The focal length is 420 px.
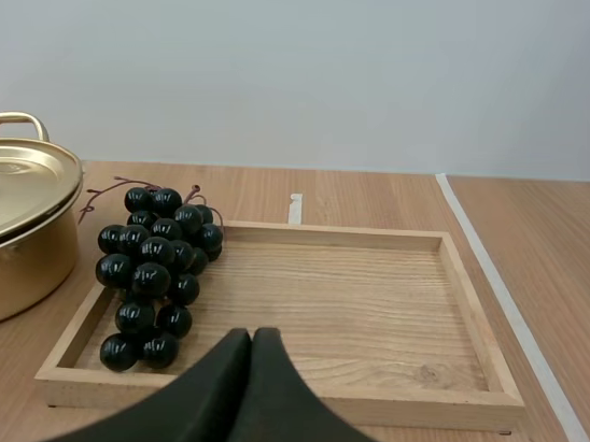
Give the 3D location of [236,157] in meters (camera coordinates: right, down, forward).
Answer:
(-0.067, -0.072, 0.480)

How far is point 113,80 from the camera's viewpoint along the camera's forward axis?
1.428ft

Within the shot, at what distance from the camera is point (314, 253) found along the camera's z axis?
342mm

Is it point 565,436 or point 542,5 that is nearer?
point 565,436

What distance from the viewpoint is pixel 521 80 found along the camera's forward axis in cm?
41.7

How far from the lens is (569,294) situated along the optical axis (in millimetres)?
318

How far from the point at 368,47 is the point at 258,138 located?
147 mm

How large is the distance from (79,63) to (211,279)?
0.917 feet

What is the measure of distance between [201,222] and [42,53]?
0.916 feet

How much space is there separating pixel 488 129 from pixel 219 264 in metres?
0.321

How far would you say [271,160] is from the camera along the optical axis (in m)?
0.481

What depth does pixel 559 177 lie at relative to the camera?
0.476 meters

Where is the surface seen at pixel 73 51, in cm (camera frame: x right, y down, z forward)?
(-21.9, -16.9, 42.0)

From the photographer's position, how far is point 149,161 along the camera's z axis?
488 mm

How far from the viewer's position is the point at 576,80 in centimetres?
41.4

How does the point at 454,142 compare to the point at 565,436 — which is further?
the point at 454,142

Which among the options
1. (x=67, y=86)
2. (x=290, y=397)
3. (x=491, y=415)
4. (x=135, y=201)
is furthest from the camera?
(x=67, y=86)

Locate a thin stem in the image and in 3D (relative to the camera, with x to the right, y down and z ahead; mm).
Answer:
(104, 191), at (-195, -30, 432)
